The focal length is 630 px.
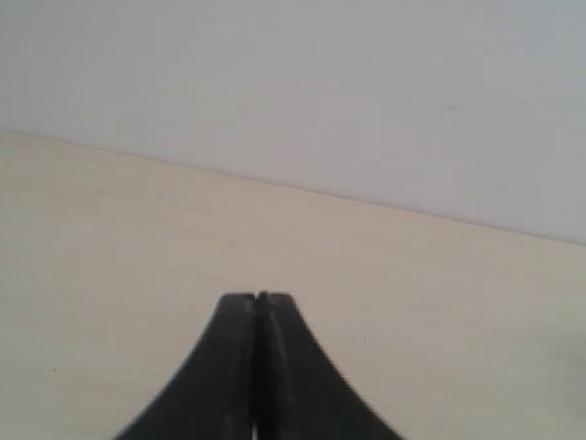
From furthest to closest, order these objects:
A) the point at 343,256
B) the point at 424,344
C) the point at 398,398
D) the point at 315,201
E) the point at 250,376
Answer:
the point at 315,201 > the point at 343,256 > the point at 424,344 > the point at 398,398 > the point at 250,376

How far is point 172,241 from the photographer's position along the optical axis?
1.823 ft

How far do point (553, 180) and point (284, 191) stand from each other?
0.282 metres

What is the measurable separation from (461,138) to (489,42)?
10.2 centimetres

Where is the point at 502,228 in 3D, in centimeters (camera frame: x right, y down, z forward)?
(22.9, 0.8, 71.3)

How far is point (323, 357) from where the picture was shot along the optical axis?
0.095m

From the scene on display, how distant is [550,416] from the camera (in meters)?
0.455

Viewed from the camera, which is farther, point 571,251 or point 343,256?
point 571,251

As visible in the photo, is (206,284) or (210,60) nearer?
(206,284)

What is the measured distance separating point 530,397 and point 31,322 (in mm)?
351

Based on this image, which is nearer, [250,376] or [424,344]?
[250,376]

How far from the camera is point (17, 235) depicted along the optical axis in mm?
517

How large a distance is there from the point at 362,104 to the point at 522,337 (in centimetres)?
27.0

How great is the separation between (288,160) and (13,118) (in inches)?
12.35

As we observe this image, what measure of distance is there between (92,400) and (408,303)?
0.273 meters

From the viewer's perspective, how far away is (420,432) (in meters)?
0.416

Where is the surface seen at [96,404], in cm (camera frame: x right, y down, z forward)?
(-11.7, 11.0, 38.0)

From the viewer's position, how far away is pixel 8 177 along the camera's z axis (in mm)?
602

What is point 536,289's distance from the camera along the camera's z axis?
1.996ft

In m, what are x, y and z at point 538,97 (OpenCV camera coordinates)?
(0.243, -0.122, 0.638)

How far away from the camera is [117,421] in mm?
372

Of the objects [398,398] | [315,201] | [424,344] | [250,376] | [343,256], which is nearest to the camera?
[250,376]

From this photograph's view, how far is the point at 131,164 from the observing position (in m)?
0.679
